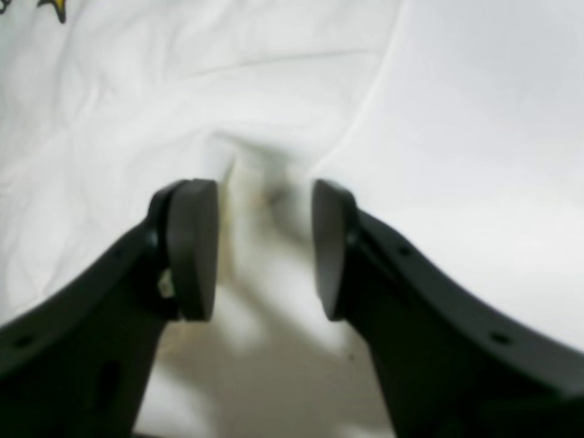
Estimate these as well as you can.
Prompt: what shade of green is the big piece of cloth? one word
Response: White

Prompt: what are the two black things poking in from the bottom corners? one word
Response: Gripper

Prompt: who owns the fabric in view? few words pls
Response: Can't tell from the photo

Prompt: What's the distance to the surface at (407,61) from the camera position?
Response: ~5 inches

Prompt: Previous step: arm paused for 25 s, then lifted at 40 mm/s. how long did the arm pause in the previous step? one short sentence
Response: The arm paused for 25 s.

